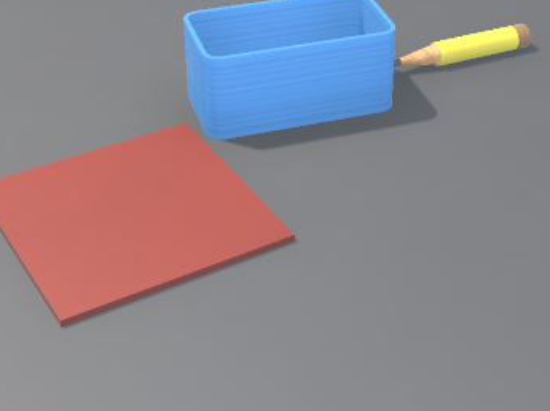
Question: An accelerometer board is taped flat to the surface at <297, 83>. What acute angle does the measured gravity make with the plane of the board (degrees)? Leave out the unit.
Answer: 0

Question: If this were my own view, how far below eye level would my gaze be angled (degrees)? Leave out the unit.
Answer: 36

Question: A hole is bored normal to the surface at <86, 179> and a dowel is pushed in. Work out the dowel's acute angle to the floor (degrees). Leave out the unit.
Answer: 90

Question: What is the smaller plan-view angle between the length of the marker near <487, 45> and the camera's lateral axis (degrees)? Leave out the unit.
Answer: 22

